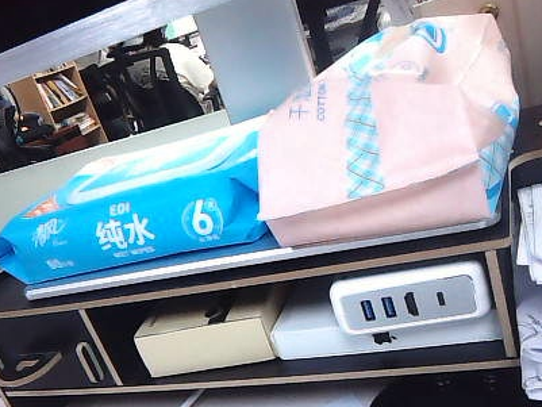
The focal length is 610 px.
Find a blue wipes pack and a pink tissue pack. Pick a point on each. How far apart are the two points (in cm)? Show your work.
Blue wipes pack: pixel (125, 222), depth ≈ 35.6 cm
Pink tissue pack: pixel (388, 127), depth ≈ 28.4 cm
Offset in the image plane ≈ 14.3 cm
Depth offset = 35.6 − 28.4 = 7.2 cm
Distance = √(offset in the image plane² + depth offset²) = √(14.3² + 7.2²) = 16.0 cm
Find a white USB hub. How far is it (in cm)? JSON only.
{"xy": [408, 302], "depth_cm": 31.1}
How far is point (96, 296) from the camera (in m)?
0.376
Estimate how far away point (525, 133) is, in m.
0.390
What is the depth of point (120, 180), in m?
0.394
